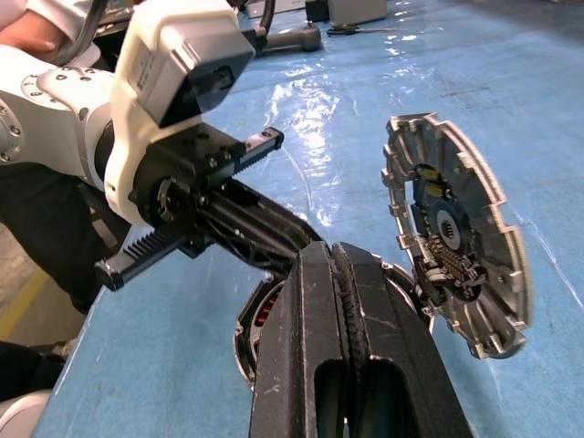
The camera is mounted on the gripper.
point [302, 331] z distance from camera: 64 mm
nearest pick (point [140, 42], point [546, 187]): point [140, 42]
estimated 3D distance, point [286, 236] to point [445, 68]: 459 mm
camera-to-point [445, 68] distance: 491 mm
